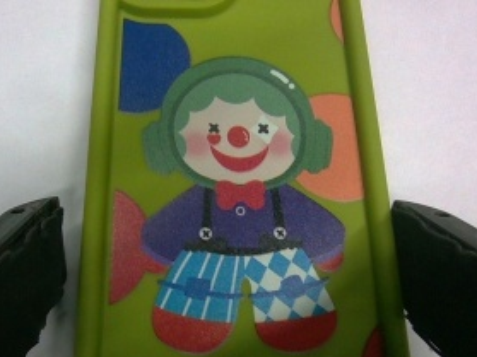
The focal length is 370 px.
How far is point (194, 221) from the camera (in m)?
0.091
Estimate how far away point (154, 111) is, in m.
0.098
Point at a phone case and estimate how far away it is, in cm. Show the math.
Pixel: (240, 310)
Edges: (86, 204), (387, 204)
Apparent span = 387 - 86 = 301 px
Physical span ≈ 7.5 cm
Distance from the camera = focal length × physical span / apparent span = 370 × 7.5 / 301 = 9.2 cm
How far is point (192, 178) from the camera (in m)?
0.093
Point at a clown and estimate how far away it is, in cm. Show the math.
Pixel: (236, 134)
Edges: (242, 58), (242, 298)
Apparent span = 298 - 58 = 240 px
Physical span ≈ 6.4 cm
Distance from the camera = focal length × physical span / apparent span = 370 × 6.4 / 240 = 9.9 cm
